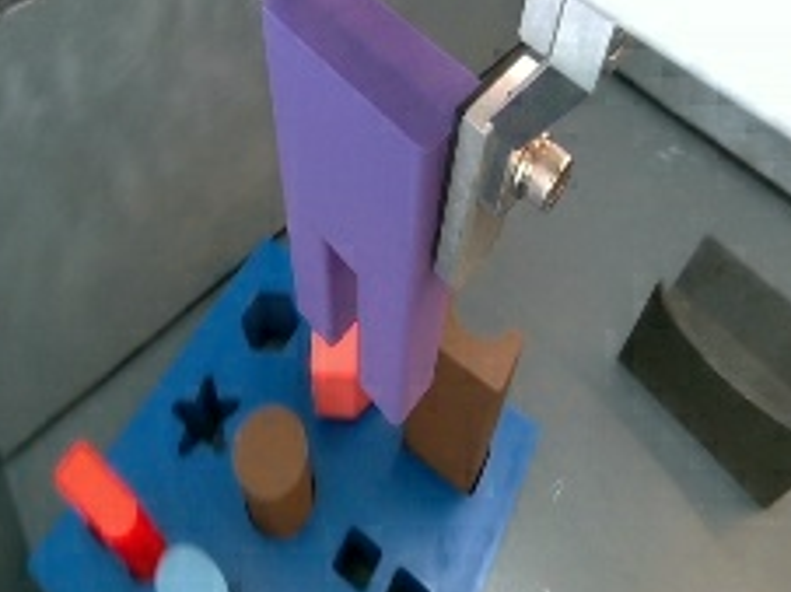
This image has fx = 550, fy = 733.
What's the actual width across the tall brown block @ (271, 457)? Reply in plain English. Answer: About 37 mm.
Could you estimate how far the tall brown block @ (271, 457) is from the camera? Reply in plain English. Answer: That's 297 mm.
